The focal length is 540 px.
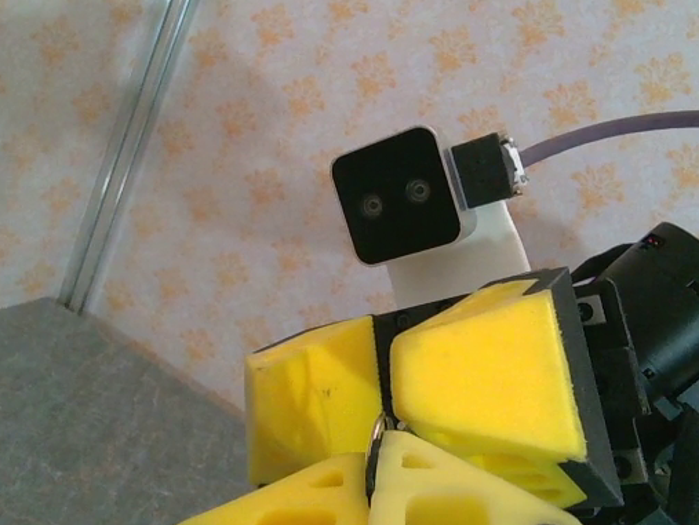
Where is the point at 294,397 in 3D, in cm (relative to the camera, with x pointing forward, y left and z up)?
(12.9, 1.3, -3.2)

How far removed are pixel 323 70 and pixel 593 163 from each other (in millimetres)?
339

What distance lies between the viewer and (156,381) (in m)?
0.720

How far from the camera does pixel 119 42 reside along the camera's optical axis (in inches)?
26.59

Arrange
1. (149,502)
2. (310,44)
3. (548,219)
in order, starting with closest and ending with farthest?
(149,502) → (548,219) → (310,44)

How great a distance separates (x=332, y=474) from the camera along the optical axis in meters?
0.080

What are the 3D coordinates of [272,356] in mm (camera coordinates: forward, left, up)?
(132, 19, -23)

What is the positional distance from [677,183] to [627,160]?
0.187 feet

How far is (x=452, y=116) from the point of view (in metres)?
0.630

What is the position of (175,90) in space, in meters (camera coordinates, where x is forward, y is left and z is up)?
(0.741, 0.235, 0.234)

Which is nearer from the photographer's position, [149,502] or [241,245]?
[149,502]

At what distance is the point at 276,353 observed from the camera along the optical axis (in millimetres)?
134

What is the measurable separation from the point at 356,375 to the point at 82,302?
772mm

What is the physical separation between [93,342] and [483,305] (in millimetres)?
733

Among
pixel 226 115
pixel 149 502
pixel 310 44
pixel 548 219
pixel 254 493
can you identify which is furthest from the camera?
pixel 226 115

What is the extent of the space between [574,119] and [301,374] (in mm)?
557

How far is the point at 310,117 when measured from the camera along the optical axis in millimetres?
689

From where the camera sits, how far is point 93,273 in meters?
0.805

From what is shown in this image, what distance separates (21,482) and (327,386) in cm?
49.5

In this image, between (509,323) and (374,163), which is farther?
(374,163)

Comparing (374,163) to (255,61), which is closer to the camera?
(374,163)

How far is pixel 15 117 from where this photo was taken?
0.598 meters

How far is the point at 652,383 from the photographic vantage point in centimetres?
21.2
